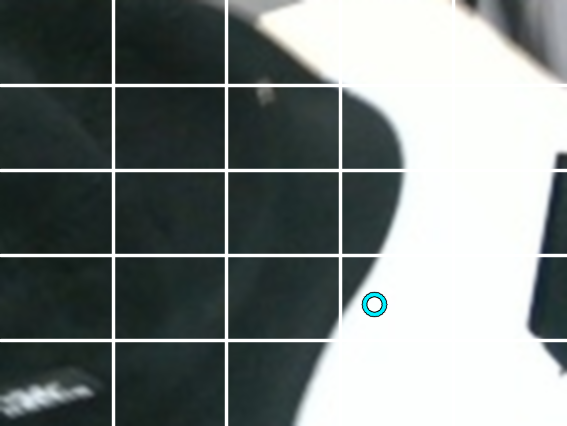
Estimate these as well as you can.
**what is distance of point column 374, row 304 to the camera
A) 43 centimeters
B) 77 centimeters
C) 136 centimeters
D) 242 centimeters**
A) 43 centimeters

